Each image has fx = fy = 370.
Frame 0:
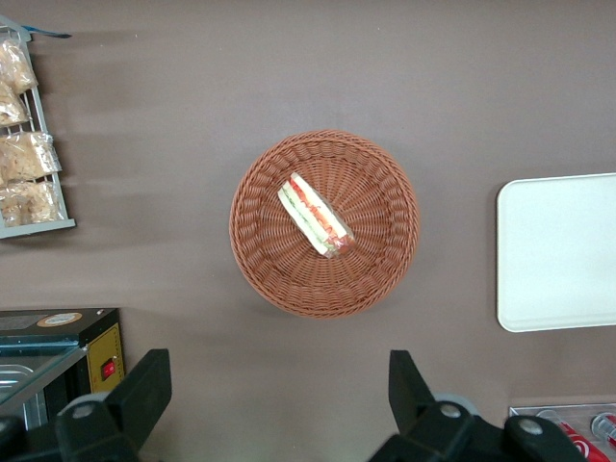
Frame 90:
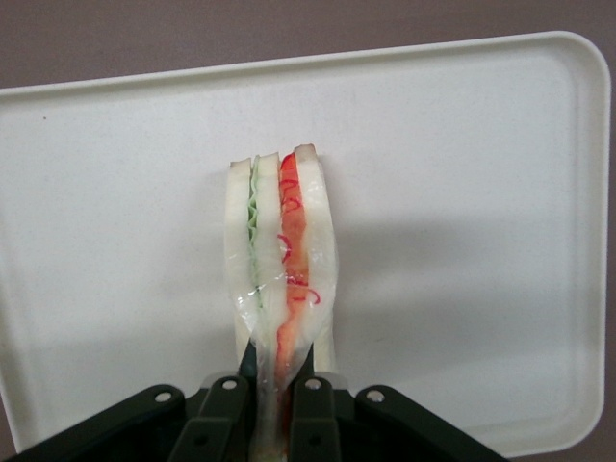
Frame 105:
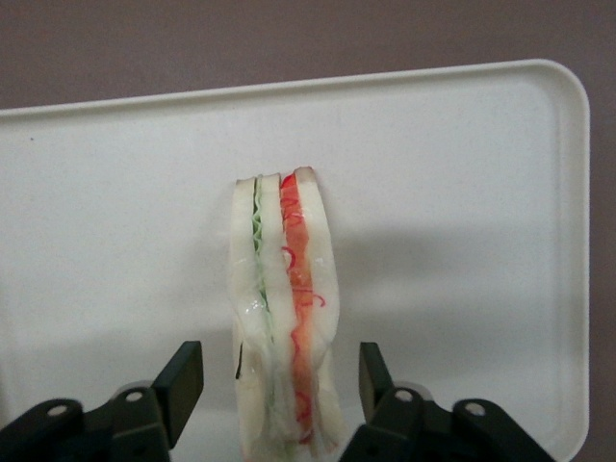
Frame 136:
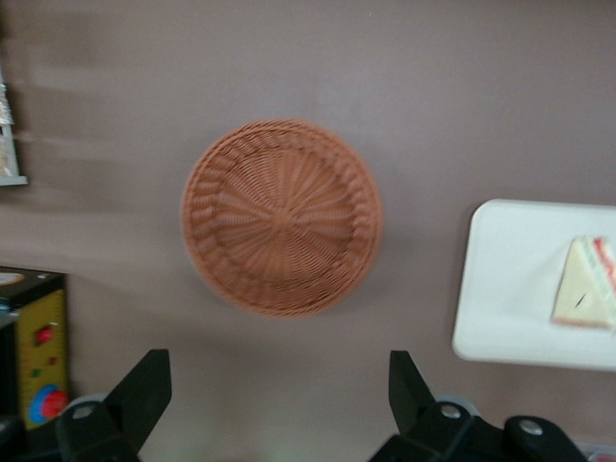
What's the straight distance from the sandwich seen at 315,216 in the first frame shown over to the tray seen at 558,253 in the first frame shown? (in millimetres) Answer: That's roughly 439 mm.
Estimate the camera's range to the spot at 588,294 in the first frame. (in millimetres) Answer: The depth is 649 mm.
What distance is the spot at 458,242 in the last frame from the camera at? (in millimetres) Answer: The spot at 458,242 in the last frame sits about 594 mm away.
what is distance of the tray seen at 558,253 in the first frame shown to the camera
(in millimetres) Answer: 638 mm from the camera.
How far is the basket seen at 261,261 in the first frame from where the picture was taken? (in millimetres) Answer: It's 617 mm away.
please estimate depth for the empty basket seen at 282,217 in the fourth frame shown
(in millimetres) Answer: Depth: 585 mm.
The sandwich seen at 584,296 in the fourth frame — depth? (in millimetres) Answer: 600 mm from the camera.
